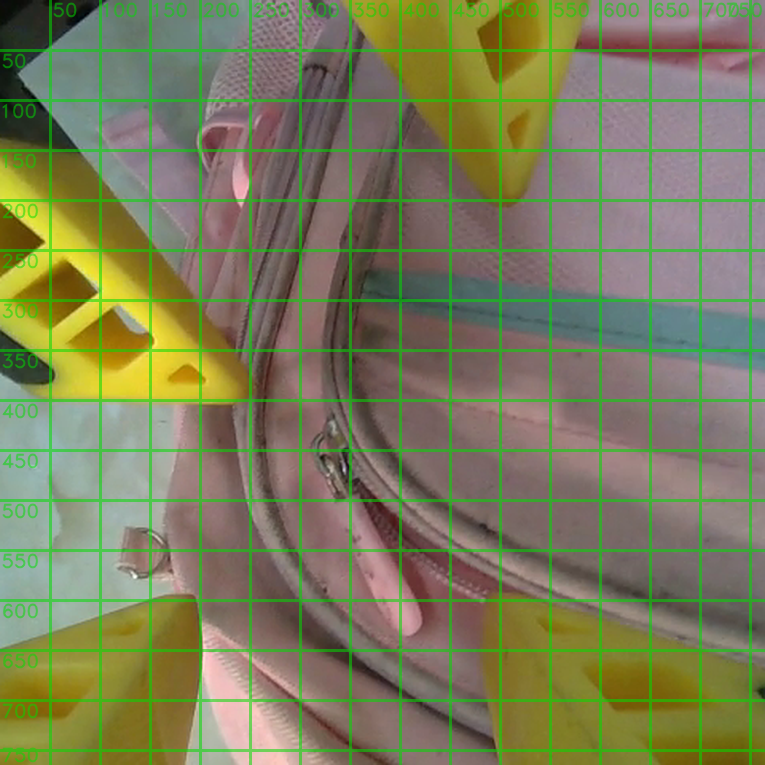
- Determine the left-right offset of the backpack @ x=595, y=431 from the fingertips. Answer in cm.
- right: 4.8 cm
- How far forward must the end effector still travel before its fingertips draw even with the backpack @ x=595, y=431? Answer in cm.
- 3.5 cm
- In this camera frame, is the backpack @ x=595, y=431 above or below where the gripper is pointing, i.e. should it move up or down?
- up
